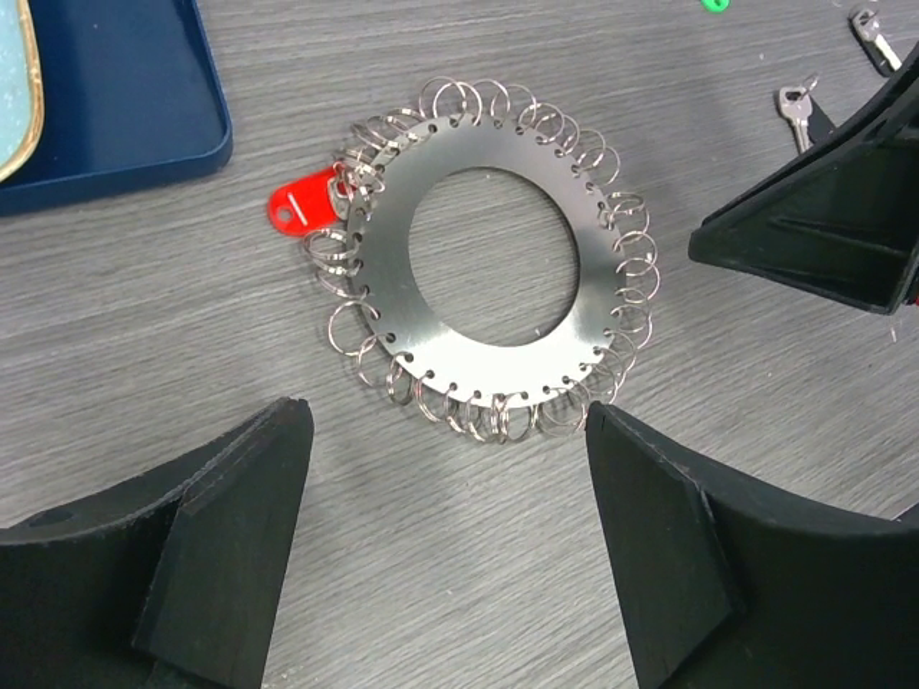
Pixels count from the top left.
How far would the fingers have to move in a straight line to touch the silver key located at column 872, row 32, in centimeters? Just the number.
43.9
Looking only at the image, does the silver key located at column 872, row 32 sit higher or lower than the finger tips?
higher
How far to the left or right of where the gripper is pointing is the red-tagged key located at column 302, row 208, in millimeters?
left by 61
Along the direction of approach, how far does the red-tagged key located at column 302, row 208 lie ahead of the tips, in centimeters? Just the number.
11.3
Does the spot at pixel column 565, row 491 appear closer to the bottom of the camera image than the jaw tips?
yes
